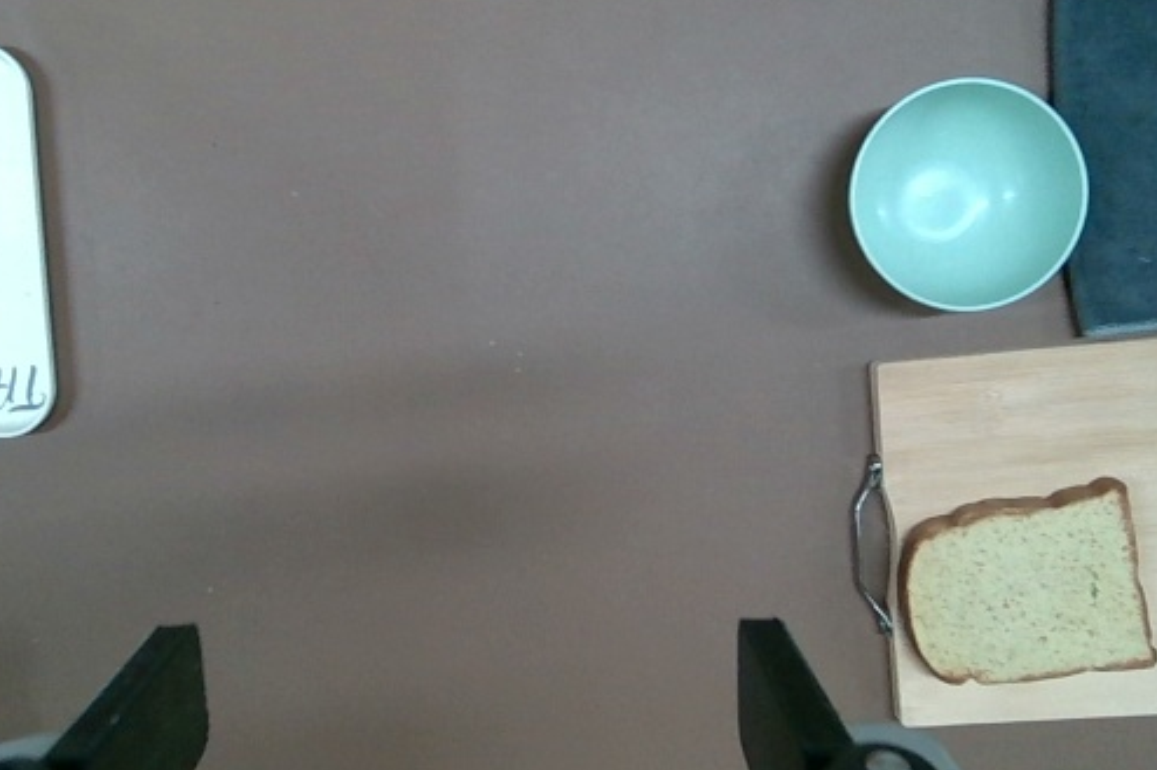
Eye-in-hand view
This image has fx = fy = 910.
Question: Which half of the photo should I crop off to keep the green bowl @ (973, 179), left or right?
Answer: Left

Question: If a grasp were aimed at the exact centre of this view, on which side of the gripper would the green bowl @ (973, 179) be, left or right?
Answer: Right

